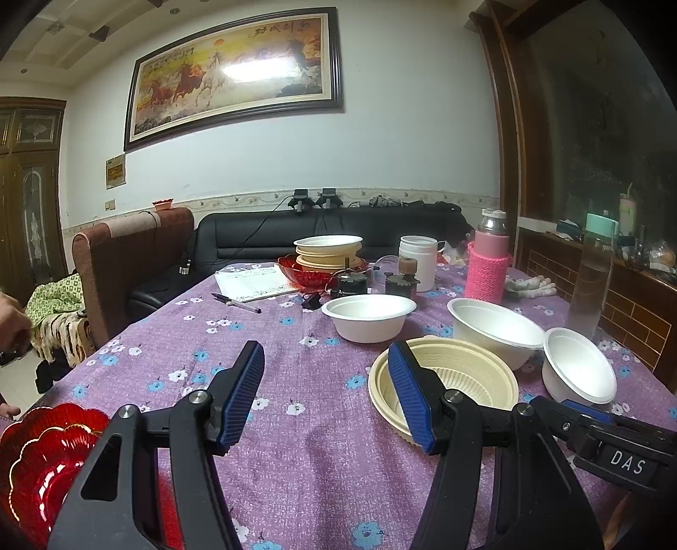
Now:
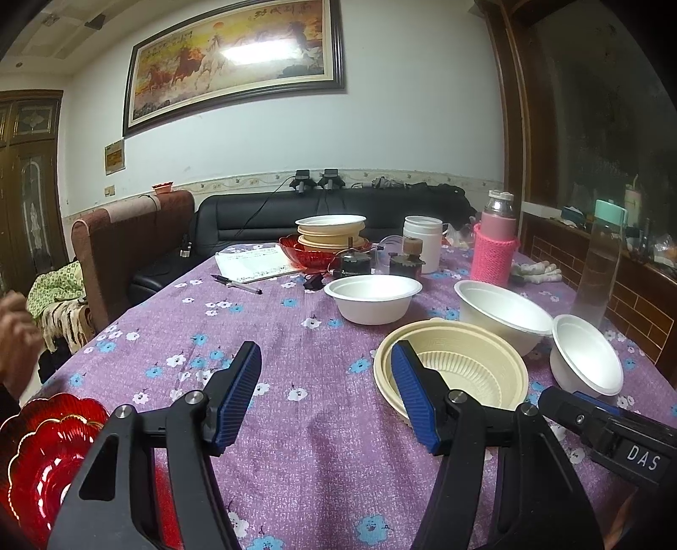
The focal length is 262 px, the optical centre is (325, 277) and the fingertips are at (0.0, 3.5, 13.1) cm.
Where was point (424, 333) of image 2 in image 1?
[418, 349]
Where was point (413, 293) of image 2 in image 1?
[408, 311]
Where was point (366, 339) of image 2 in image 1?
[362, 356]
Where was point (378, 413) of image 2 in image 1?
[373, 426]
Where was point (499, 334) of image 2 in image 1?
[491, 349]
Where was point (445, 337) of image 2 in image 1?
[438, 353]
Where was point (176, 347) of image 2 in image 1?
[178, 363]
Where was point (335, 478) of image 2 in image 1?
[332, 487]
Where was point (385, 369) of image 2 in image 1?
[380, 384]
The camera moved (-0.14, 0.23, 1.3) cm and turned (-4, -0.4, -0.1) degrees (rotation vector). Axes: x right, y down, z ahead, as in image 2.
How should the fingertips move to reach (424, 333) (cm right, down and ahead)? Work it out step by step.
In image 1: (418, 349)
Lens distortion: small
Without the rotation = (418, 349) rotated by (4, 0.4, 0.1) degrees = (418, 330)
Parallax in x = 418 − 424 = -6 px, too small to triangulate
Estimated depth ≈ 25.6 cm
Right of the camera ≈ 10.4 cm
Down from the camera ≈ 5.8 cm
From the fingertips = (right, down, depth) − fingertips = (10.4, 5.8, 25.6) − (0.0, 3.5, 13.1) = (10.4, 2.3, 12.5) cm
Between the fingers? no
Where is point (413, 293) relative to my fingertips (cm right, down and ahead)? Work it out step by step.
In image 1: (408, 311)
Lens distortion: small
Without the rotation = (408, 311) rotated by (4, 0.4, 0.1) degrees = (409, 293)
Parallax in x = 409 − 413 = -4 px, too small to triangulate
Estimated depth ≈ 30.2 cm
Right of the camera ≈ 10.6 cm
Down from the camera ≈ 1.9 cm
From the fingertips = (right, down, depth) − fingertips = (10.6, 1.9, 30.2) − (0.0, 3.5, 13.1) = (10.6, -1.6, 17.1) cm
Between the fingers? no
